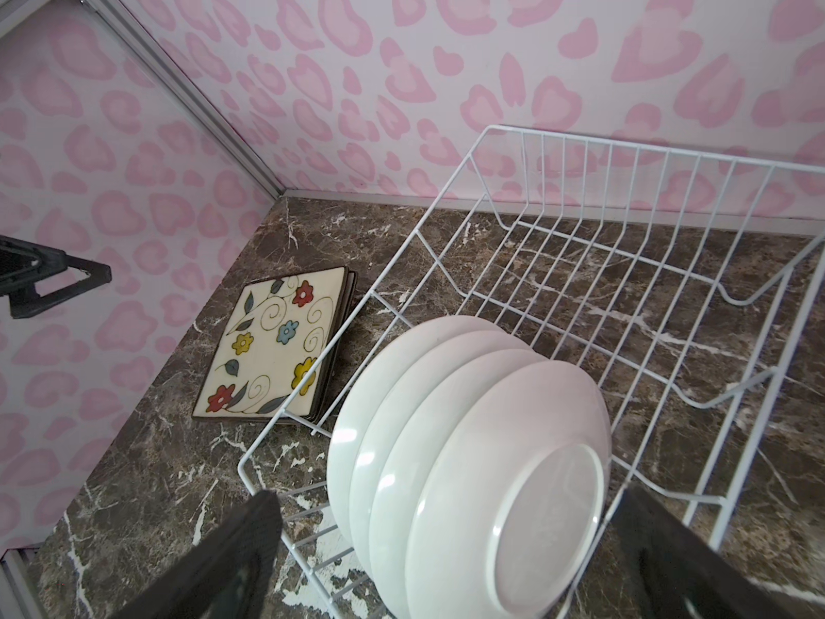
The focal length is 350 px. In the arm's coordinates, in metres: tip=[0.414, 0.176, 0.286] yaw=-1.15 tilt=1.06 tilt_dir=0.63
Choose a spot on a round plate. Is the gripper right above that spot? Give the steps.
Round plate: pixel (382, 372)
Where the gripper would land: (525, 527)
Offset right in the picture ≈ -0.079 m
Offset up in the picture ≈ 0.083 m
Picture right, in the arm's axes = (cos(yaw), sin(yaw)) = (cos(-1.15), sin(-1.15)) = (0.408, -0.913)
Picture up, in the arm's axes = (-sin(yaw), cos(yaw)) = (0.913, 0.408)
Move = offset right · picture right + offset up · picture up = -0.079 · (0.408, -0.913) + 0.083 · (0.913, 0.408) = (0.044, 0.106) m
Target = tip + move = (0.414, 0.176) + (0.044, 0.106) = (0.458, 0.282) m
Distance to move = √(0.044² + 0.106²) = 0.115 m
Lined up (within 0.02 m)? 0.115 ≥ 0.02, so no
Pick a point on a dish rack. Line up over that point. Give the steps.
Dish rack: pixel (595, 252)
Where the gripper would land: (525, 527)
Offset right in the picture ≈ 0.094 m
Offset up in the picture ≈ 0.279 m
Picture right, in the arm's axes = (cos(yaw), sin(yaw)) = (cos(-1.15), sin(-1.15)) = (0.408, -0.913)
Picture up, in the arm's axes = (-sin(yaw), cos(yaw)) = (0.913, 0.408)
Move = offset right · picture right + offset up · picture up = 0.094 · (0.408, -0.913) + 0.279 · (0.913, 0.408) = (0.293, 0.028) m
Target = tip + move = (0.414, 0.176) + (0.293, 0.028) = (0.707, 0.204) m
Distance to move = √(0.293² + 0.028²) = 0.294 m
Already lined up (within 0.02 m)? 0.294 ≥ 0.02, so no
